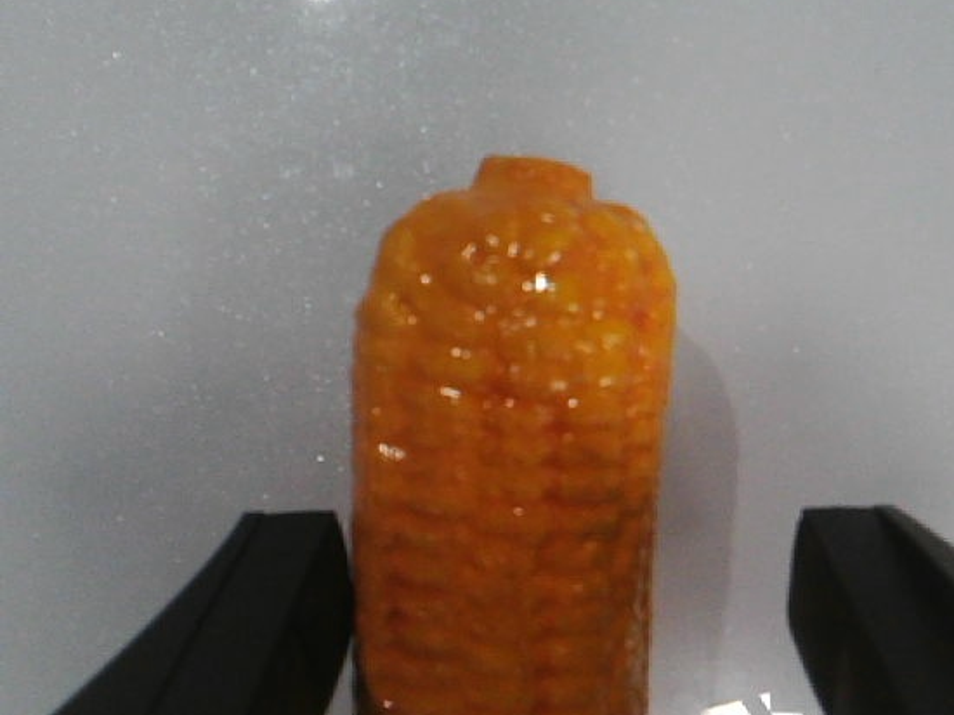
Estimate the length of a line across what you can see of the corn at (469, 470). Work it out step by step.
Real size ≈ 3.9 cm
Edge pixels: (354, 464), (656, 480)
Apparent size = √((656 − 354)² + (480 − 464)²) = 302 px
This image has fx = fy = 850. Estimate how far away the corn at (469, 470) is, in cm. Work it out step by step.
Depth = focal length × real size / apparent size = 850 × 3.9 / 302 = 11.0 cm
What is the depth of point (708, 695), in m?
0.146
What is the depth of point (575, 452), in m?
0.106
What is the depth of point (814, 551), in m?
0.104
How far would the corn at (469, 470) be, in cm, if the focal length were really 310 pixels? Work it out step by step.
Depth = focal length × real size / apparent size = 310 × 3.9 / 302 = 4.0 cm
